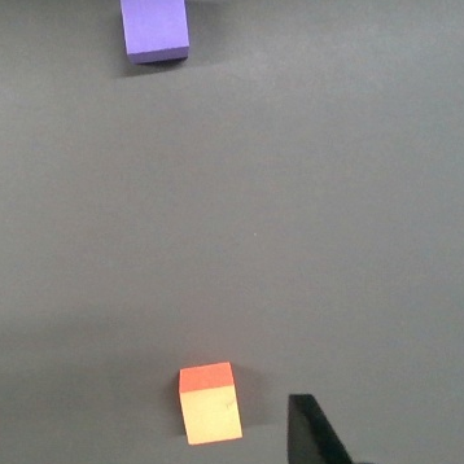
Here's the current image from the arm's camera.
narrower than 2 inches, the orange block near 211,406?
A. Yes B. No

B

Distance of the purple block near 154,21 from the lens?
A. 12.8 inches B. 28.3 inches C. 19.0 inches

C

